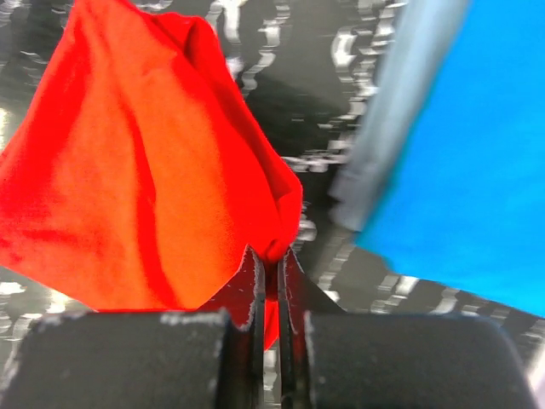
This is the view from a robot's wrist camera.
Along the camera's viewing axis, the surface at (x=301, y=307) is 3.1 in out.
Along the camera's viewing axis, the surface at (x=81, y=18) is 8.2 in out.
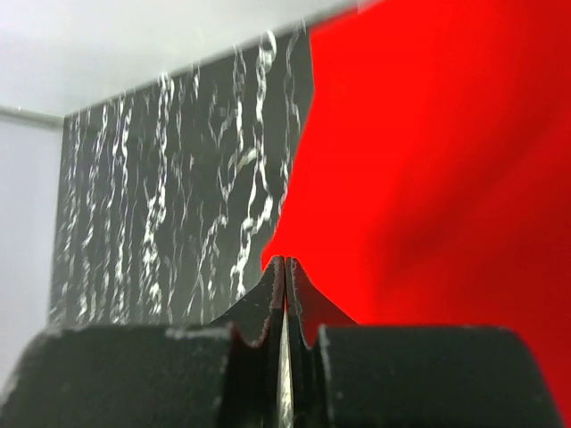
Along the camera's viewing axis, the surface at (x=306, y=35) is 13.2 in out.
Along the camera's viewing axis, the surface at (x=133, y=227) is 22.3 in out.
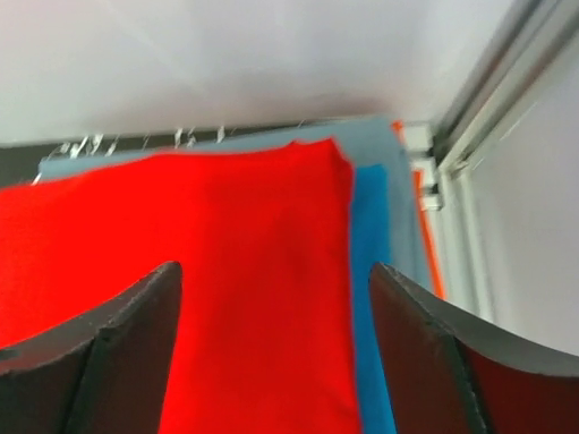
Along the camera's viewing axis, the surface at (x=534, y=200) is 10.5 in out.
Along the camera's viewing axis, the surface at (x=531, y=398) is 2.2 in out.
